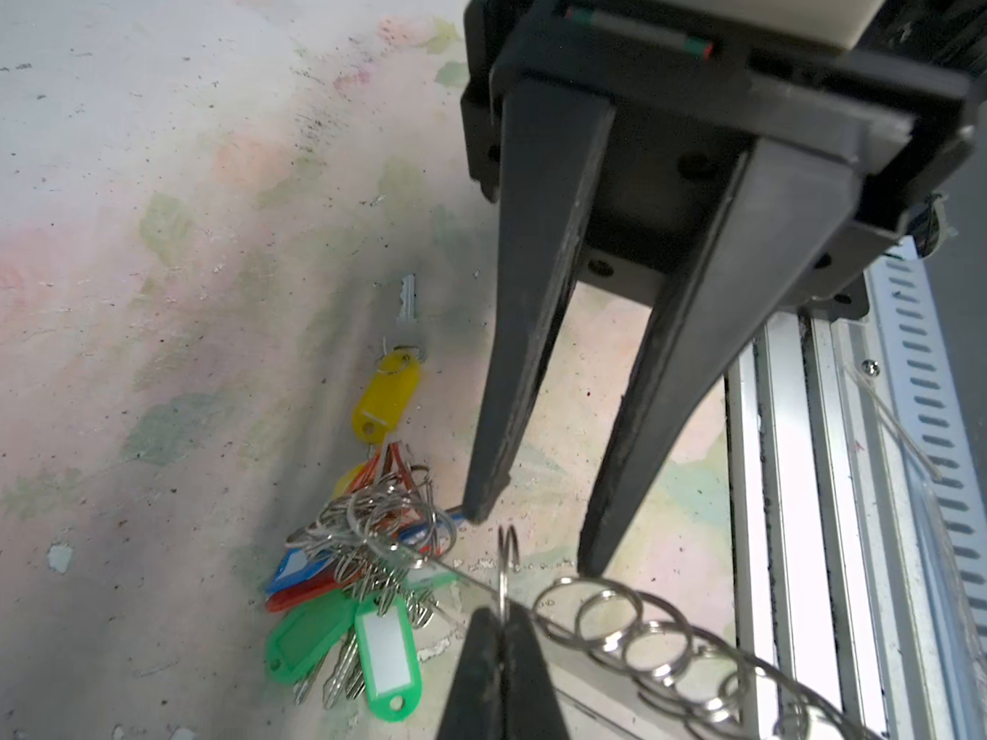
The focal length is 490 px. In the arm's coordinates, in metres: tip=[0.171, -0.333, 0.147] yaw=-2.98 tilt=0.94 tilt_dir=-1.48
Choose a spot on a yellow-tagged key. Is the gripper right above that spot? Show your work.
Yellow-tagged key: pixel (387, 390)
Going straight down, the gripper lands at: (464, 619)
Gap right in the image ≈ -0.042 m
Gap up in the image ≈ 0.098 m
Image right, in the arm's axes = (cos(yaw), sin(yaw)) = (cos(-2.98), sin(-2.98)) = (-0.987, -0.161)
Image up, in the arm's axes = (-sin(yaw), cos(yaw)) = (0.161, -0.987)
Move = gap right × image right + gap up × image up = -0.042 × (-0.987, -0.161) + 0.098 × (0.161, -0.987) = (0.057, -0.090) m
Goal = tip + move = (0.171, -0.333) + (0.057, -0.090) = (0.228, -0.423) m
Length of the move = √(0.057² + (-0.090)²) = 0.107 m
Lined up (within 0.02 m)? 0.107 ≥ 0.02, so no
